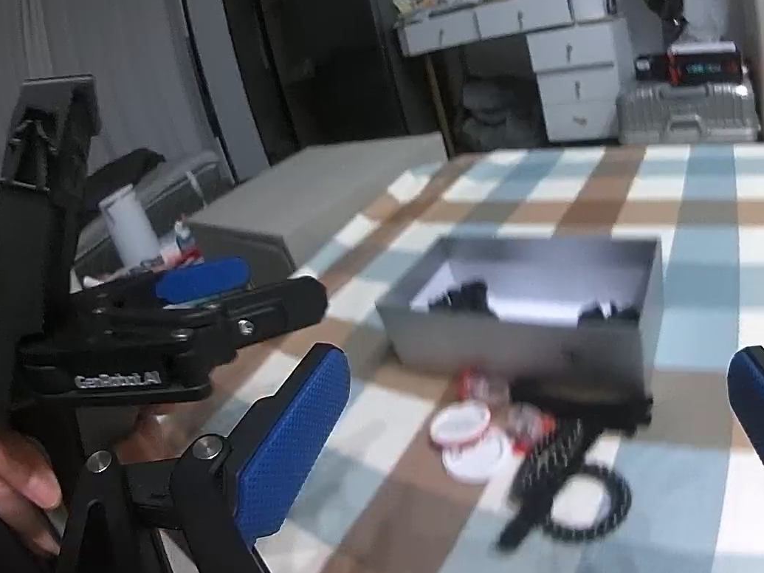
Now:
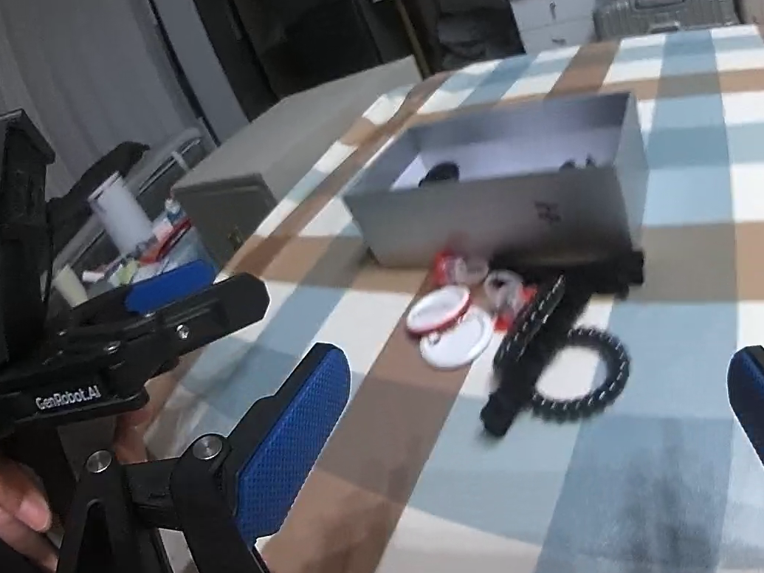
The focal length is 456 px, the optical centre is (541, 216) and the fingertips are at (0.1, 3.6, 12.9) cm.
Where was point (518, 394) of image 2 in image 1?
[531, 514]
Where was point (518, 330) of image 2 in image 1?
[535, 458]
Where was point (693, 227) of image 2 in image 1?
[699, 373]
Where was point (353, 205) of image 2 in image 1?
[383, 311]
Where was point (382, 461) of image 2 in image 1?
[400, 555]
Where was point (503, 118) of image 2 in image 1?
[532, 245]
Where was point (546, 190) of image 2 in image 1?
[571, 337]
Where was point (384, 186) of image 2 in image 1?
[414, 297]
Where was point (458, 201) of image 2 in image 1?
[486, 330]
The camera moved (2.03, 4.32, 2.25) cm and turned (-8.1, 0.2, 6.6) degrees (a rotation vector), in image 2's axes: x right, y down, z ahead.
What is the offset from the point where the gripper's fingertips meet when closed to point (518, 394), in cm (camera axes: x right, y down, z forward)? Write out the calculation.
Same point in image 1: (531, 514)
Lens distortion: too large to triangulate
Depth by eye ≈ 17.8 cm
Right of the camera ≈ -0.9 cm
Down from the camera ≈ 7.3 cm
Offset = (right, down, depth) - fingertips = (-0.9, 7.3, 17.8) - (0.1, 3.6, 12.9) = (-1.0, 3.7, 4.9) cm
Would closing now pinch that exact spot? no
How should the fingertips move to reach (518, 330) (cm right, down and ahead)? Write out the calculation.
Same point in image 1: (535, 458)
Lens distortion: too large to triangulate
Depth by eye ≈ 18.4 cm
Right of the camera = (x - centre x) * depth / focal length = (518 - 541) * 18.4 / 456 = -0.9 cm
Down from the camera = (y - centre y) * depth / focal length = (330 - 216) * 18.4 / 456 = 4.6 cm
Offset = (right, down, depth) - fingertips = (-0.9, 4.6, 18.4) - (0.1, 3.6, 12.9) = (-1.0, 1.0, 5.5) cm
Would closing now pinch that exact spot? no
